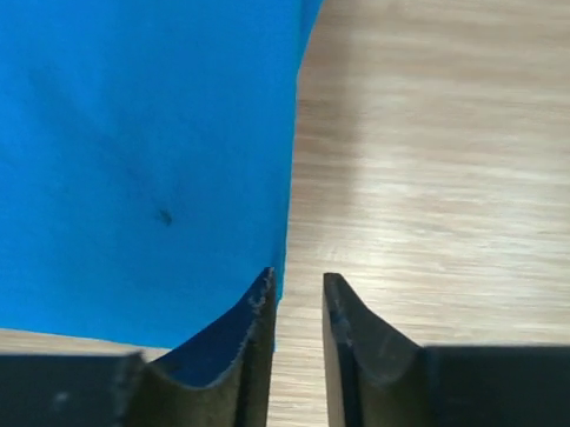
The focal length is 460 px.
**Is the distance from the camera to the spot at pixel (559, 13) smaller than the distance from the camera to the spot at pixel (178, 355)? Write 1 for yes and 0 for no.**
0

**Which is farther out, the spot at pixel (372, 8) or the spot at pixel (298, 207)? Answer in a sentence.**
Measured from the camera, the farther of the spot at pixel (372, 8) and the spot at pixel (298, 207) is the spot at pixel (298, 207).

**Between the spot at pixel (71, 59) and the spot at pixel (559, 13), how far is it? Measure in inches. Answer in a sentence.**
The 3D distance between the spot at pixel (559, 13) and the spot at pixel (71, 59) comes to 7.0 inches.

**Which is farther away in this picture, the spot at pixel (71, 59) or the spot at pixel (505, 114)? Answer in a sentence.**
Out of the spot at pixel (71, 59) and the spot at pixel (505, 114), the one further from the camera is the spot at pixel (505, 114).

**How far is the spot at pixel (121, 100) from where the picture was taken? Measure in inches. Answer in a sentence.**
The spot at pixel (121, 100) appears at a camera distance of 5.9 inches.

